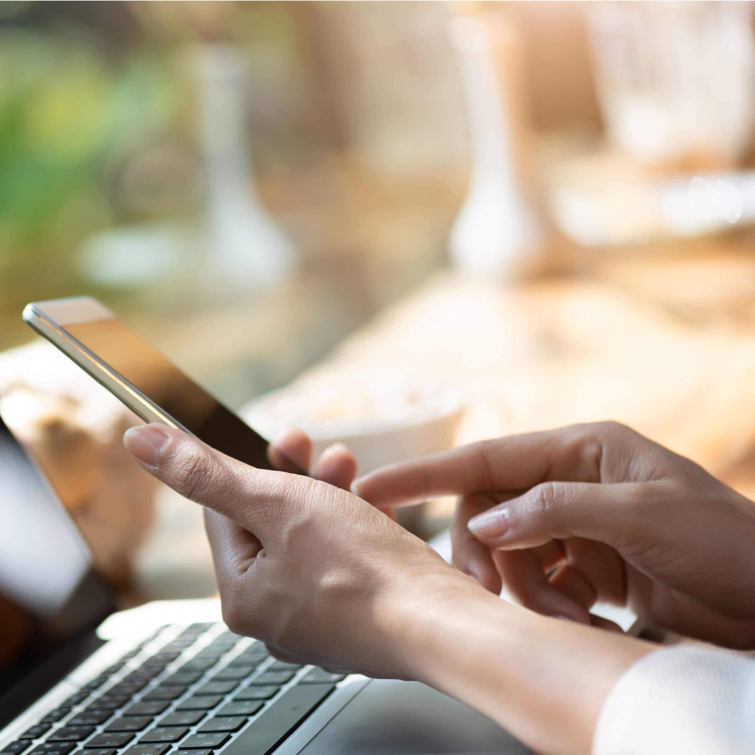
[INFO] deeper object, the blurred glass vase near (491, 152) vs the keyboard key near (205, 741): The blurred glass vase.
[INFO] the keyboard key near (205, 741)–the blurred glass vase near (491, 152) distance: 78.6cm.
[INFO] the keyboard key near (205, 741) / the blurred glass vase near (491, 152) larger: The blurred glass vase.
